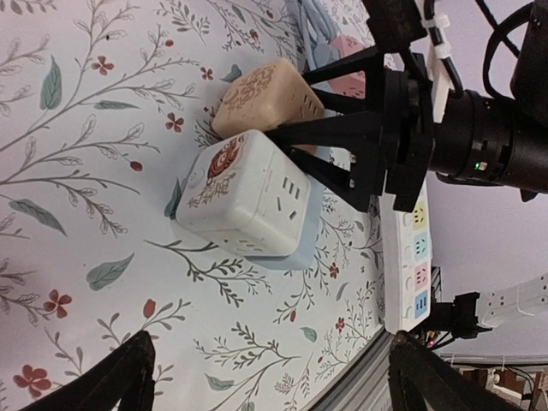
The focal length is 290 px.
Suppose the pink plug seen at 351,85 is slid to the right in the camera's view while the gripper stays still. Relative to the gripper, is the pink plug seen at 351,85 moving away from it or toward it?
away from it

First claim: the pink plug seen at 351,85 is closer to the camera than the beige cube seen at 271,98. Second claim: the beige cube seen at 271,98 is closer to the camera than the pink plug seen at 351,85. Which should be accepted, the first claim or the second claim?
the second claim

